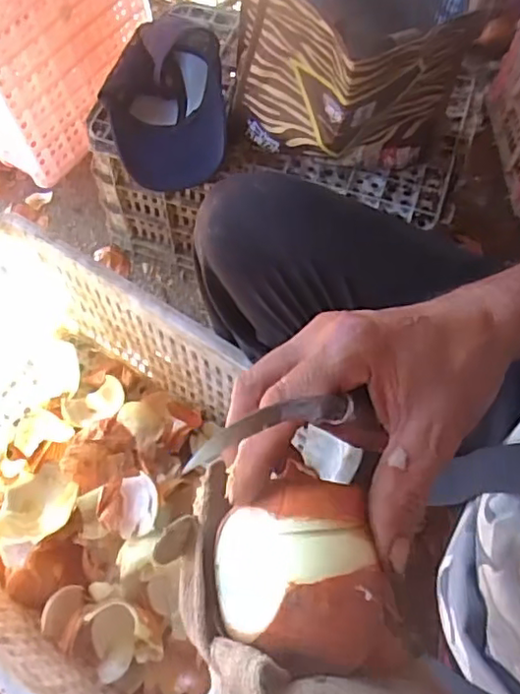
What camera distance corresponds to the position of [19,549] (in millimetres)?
701

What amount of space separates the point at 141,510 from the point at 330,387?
1.659ft

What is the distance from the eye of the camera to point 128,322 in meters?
0.732

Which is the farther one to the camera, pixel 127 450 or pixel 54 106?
pixel 54 106

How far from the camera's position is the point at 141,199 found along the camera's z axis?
834 millimetres

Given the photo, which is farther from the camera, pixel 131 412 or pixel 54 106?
pixel 54 106

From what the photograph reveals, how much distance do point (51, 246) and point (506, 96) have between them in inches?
30.56

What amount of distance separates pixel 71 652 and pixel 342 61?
2.222ft

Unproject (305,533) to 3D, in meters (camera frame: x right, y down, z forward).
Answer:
(0.017, 0.073, 0.263)

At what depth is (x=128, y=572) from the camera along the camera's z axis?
2.294ft

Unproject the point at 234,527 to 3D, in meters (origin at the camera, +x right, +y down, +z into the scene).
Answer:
(-0.013, 0.079, 0.289)

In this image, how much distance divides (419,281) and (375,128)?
277 millimetres

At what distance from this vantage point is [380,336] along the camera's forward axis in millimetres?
279

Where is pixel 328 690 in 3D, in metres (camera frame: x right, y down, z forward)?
(0.024, 0.123, 0.247)

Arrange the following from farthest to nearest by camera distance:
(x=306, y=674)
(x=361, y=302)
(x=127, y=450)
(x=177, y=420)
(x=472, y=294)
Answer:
(x=177, y=420) > (x=127, y=450) > (x=361, y=302) > (x=472, y=294) > (x=306, y=674)

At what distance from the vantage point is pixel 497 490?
0.429 meters

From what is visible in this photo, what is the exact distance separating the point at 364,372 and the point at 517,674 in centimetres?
22.0

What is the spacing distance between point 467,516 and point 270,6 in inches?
18.71

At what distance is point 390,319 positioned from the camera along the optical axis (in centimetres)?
29.2

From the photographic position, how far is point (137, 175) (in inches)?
28.38

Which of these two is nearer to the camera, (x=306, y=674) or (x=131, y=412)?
(x=306, y=674)

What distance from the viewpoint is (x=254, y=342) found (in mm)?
536

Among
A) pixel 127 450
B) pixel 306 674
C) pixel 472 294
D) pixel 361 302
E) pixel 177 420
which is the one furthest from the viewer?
pixel 177 420
